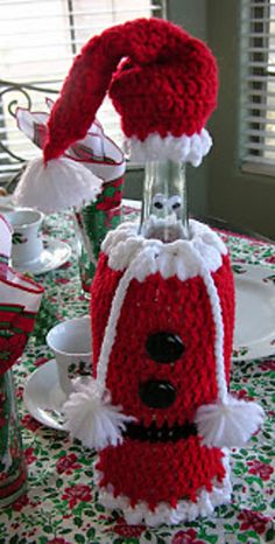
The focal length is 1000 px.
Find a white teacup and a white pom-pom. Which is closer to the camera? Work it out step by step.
White teacup: pixel (71, 350), depth ≈ 89.8 cm
White pom-pom: pixel (56, 186), depth ≈ 72.9 cm
Compare the depths: 72.9 < 89.8
Answer: white pom-pom
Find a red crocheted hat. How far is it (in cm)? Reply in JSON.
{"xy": [142, 100], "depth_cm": 66.5}
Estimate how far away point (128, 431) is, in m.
0.742
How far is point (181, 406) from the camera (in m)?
0.727
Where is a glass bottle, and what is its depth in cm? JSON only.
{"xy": [164, 201], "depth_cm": 73.3}
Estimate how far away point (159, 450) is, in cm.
74.3
